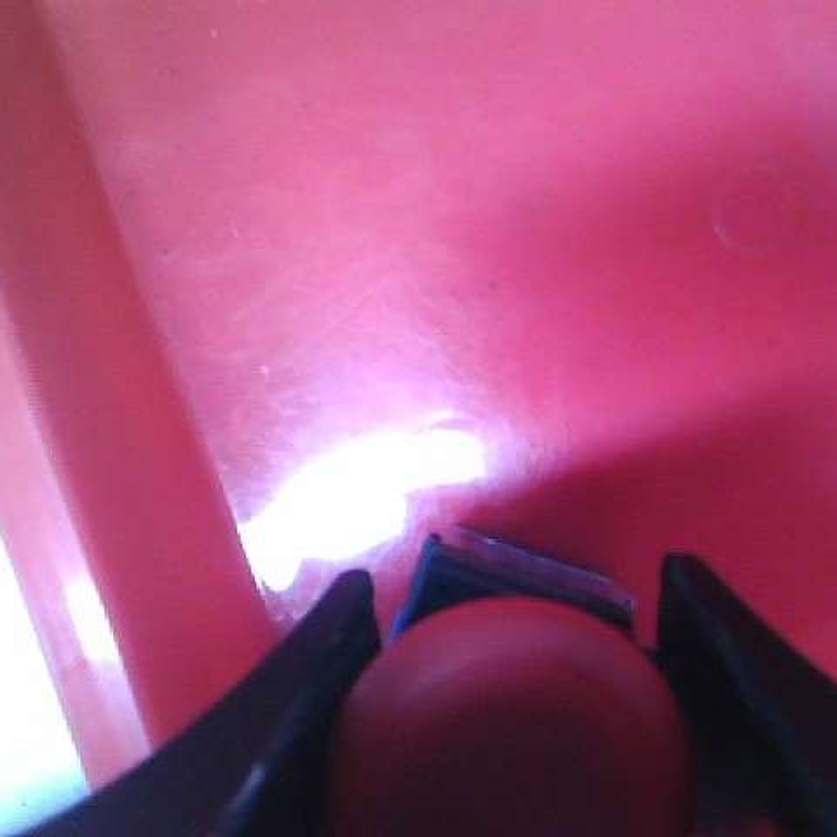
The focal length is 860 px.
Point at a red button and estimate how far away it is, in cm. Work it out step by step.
Pixel: (513, 714)
Edge pixels: (342, 716), (680, 716)
Size in the image = 680 - 342 = 338 px
Physical size ≈ 3.0 cm
Depth = focal length * physical size / size in the image = 860 * 3.0 / 338 = 7.6 cm
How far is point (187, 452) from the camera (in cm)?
16.4
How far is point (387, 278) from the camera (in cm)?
16.5
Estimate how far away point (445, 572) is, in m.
0.113
